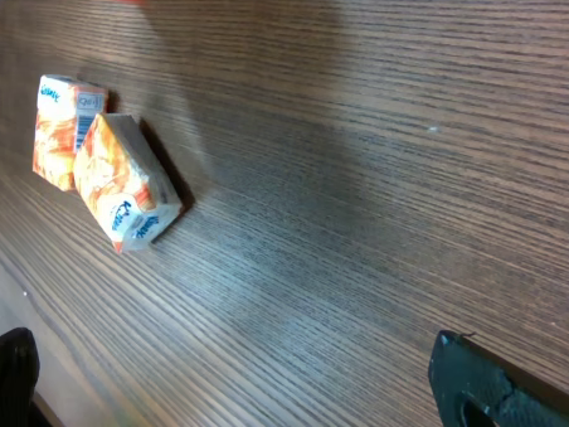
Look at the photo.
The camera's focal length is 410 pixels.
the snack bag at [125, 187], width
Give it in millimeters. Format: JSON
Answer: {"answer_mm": 52}
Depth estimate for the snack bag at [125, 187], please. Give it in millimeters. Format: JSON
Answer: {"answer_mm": 230}
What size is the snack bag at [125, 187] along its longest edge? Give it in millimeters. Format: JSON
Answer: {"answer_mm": 75}
